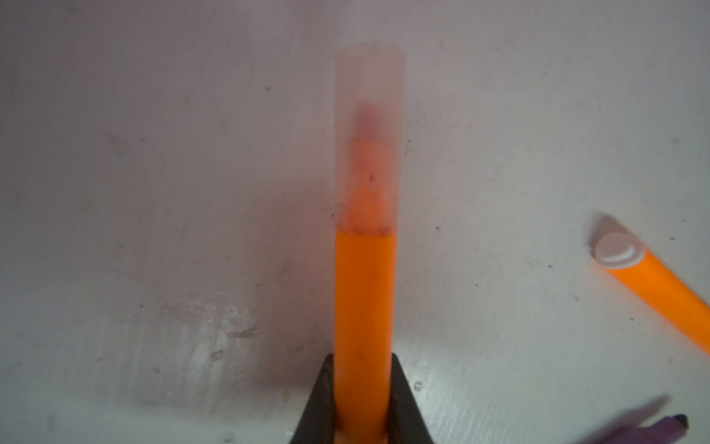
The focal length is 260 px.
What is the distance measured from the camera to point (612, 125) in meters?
0.104

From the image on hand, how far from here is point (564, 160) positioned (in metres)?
0.102

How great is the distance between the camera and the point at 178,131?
3.13 inches

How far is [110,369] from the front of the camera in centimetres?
8.4

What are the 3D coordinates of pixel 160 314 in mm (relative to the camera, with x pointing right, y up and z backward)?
(-62, -28, -85)

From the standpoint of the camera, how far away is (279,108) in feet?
0.274

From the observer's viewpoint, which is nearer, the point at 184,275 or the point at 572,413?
the point at 184,275

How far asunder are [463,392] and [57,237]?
0.148 m

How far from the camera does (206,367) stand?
0.089 meters

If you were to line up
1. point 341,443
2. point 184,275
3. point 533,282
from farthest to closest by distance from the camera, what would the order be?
1. point 533,282
2. point 184,275
3. point 341,443

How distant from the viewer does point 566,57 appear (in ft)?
0.319

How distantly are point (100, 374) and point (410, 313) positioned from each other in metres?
0.103

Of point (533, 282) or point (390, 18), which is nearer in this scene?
point (390, 18)

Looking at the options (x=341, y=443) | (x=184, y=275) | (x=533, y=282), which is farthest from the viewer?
(x=533, y=282)

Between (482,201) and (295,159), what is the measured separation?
0.227ft

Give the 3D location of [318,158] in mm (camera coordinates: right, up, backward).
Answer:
(-12, 20, -87)

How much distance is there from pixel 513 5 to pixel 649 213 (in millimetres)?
102

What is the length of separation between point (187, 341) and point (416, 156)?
9.7 centimetres

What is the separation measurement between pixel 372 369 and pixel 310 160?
6.0 cm

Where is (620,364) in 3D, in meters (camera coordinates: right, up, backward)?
(0.125, -0.062, -0.122)

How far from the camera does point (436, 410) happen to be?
10.7cm

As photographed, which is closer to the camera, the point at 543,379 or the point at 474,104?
the point at 474,104

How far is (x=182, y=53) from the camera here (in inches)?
3.04
